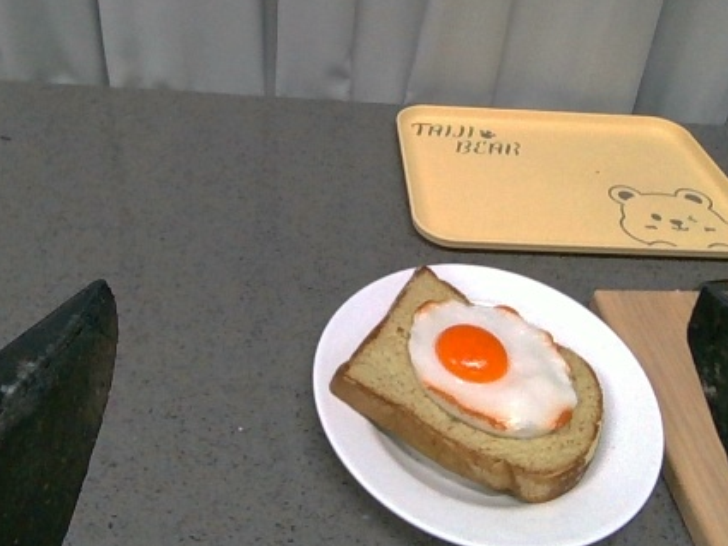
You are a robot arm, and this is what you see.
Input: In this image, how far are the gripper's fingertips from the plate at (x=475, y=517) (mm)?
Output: 279 mm away.
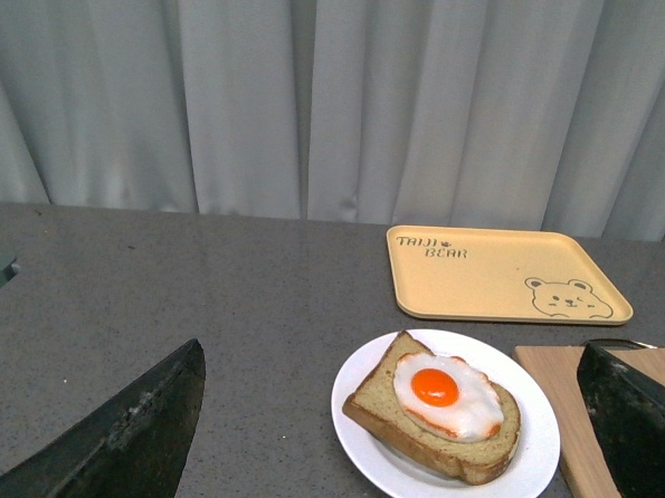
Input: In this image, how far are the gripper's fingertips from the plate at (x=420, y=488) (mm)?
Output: 278 mm away.
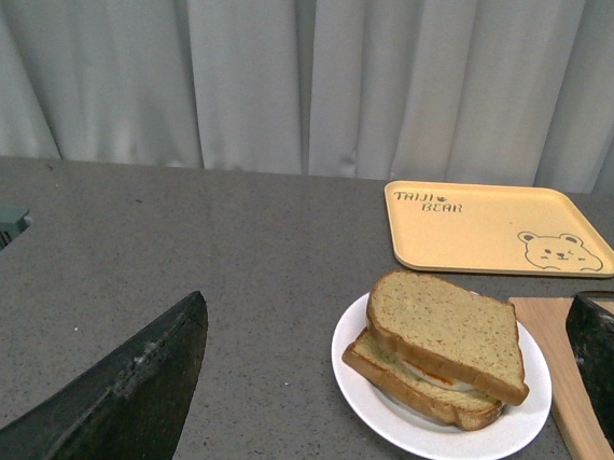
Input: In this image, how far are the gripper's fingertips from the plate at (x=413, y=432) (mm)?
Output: 277 mm away.
